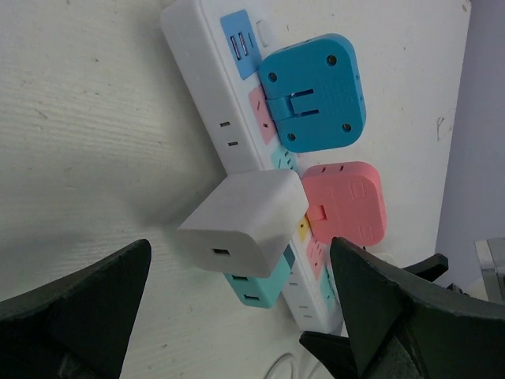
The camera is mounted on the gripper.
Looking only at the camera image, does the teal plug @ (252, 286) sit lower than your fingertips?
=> yes
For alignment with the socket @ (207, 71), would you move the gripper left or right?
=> left
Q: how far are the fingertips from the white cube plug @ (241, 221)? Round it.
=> 1 centimetre
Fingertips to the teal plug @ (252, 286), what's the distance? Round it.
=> 5 centimetres
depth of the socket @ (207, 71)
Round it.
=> 17 centimetres
